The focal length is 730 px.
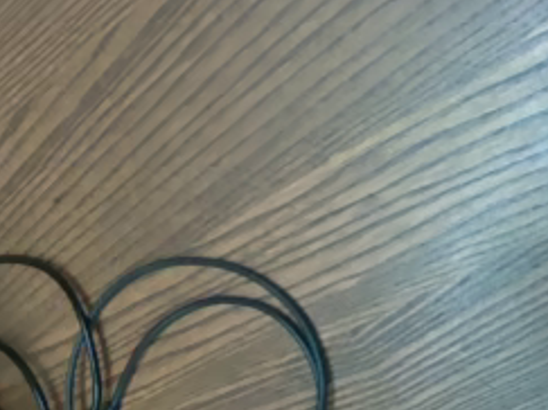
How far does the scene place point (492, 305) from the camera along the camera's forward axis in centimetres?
30.2

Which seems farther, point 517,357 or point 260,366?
point 260,366

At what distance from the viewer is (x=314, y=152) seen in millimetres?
338

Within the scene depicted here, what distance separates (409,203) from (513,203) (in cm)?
4.3

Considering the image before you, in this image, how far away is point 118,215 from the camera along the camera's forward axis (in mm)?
388

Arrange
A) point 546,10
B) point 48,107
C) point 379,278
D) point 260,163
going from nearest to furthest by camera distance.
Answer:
point 546,10 → point 379,278 → point 260,163 → point 48,107

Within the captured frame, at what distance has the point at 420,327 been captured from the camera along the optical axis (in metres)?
0.316

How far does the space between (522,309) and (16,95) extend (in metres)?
0.293

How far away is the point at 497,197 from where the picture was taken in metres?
0.301

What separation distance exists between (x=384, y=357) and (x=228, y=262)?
87mm

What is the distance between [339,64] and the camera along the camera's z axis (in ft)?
1.087

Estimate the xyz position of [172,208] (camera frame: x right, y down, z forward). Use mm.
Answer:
(-51, 2, 373)

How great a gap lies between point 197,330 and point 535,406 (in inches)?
6.49

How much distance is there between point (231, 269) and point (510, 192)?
133 millimetres

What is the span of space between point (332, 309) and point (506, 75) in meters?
0.125

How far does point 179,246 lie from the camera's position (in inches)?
14.62

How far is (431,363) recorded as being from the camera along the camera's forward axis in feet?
1.030

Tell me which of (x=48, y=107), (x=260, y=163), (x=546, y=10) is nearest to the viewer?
(x=546, y=10)

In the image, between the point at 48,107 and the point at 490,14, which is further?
the point at 48,107

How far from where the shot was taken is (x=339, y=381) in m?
0.333

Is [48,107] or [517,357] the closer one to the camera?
[517,357]

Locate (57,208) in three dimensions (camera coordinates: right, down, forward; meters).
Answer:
(-0.120, 0.002, 0.407)

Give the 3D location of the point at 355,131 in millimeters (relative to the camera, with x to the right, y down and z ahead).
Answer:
(36, -32, 328)
